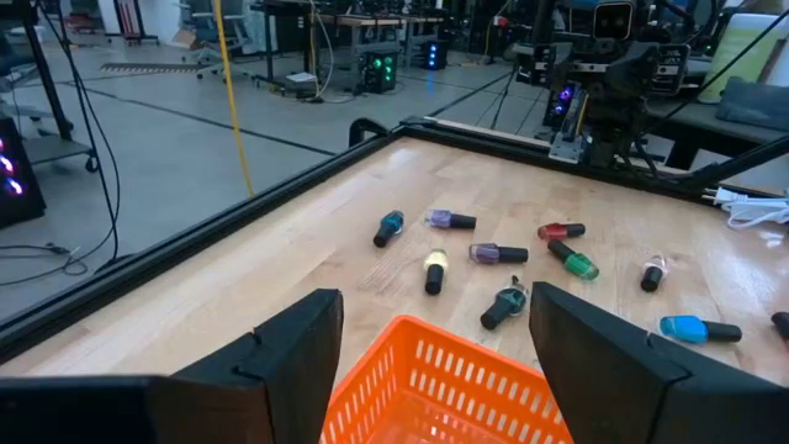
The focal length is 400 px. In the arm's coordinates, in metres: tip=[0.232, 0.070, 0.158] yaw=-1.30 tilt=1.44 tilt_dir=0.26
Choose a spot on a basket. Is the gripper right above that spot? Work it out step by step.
Basket: at (432, 389)
Where the gripper would land: below the image
Gap right in the image ≈ 0.027 m
Gap up in the image ≈ 0.102 m
Image right, in the arm's axes = (cos(yaw), sin(yaw)) = (cos(-1.30), sin(-1.30)) = (0.267, -0.964)
Image up, in the arm's axes = (-sin(yaw), cos(yaw)) = (0.964, 0.267)
Move = gap right × image right + gap up × image up = 0.027 × (0.267, -0.964) + 0.102 × (0.964, 0.267) = (0.106, 0.001) m
New position = tip + move = (0.232, 0.070) + (0.106, 0.001) = (0.338, 0.071) m
Length of the move = √(0.106² + 0.001²) = 0.106 m
Lined up (within 0.02 m)? 0.106 ≥ 0.02, so no
